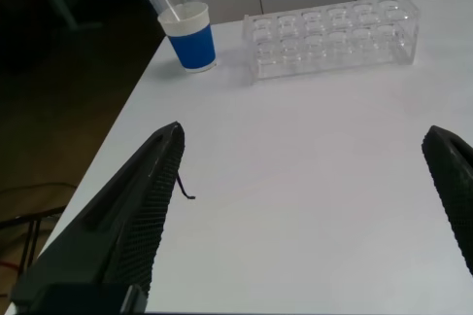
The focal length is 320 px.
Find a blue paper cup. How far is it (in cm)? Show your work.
Position in the image: (187, 30)
Opposite edges: (181, 4), (192, 71)
Span in pixels = √((192 − 181)² + (71 − 4)²) = 68 px
Actual span ≈ 10.3 cm
Distance from the camera = focal length × actual span / span in pixels = 320 × 10.3 / 68 = 48.5 cm
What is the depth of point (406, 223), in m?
0.278
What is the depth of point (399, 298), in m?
0.236
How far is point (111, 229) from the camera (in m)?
0.073
